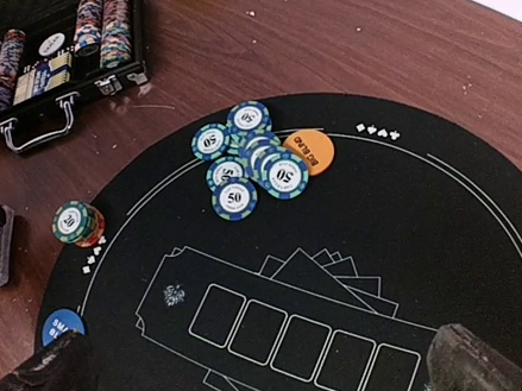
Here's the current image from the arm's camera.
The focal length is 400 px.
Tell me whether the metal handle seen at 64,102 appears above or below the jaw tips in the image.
In the image, the metal handle seen at 64,102 is above the jaw tips.
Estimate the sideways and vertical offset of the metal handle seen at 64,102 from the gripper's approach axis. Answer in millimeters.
Shift 228 mm to the left and 44 mm down.
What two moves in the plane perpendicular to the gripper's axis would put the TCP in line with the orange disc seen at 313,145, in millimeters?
The alignment correction needed for the orange disc seen at 313,145 in the end effector's frame is 50 mm to the right and 60 mm down.
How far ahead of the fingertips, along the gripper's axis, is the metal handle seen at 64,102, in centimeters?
I'd say 36.0 cm.
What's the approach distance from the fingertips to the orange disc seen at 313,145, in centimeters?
Looks like 27.0 cm.
